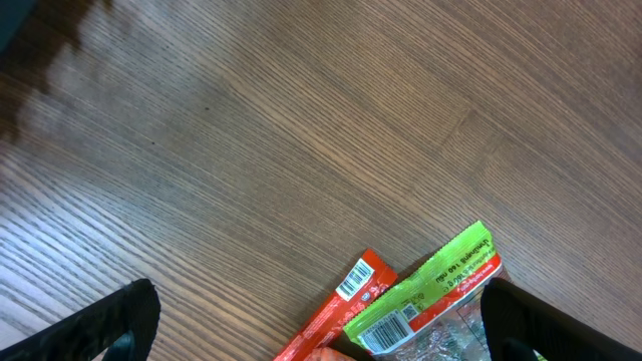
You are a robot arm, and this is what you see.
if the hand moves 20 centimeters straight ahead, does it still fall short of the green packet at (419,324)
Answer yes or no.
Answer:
no
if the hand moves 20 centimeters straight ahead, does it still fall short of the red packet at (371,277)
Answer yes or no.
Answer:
no
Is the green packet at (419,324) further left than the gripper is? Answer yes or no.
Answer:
no
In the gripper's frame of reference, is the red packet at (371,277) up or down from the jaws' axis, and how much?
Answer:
down by 11.3 centimeters
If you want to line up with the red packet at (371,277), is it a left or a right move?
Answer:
right
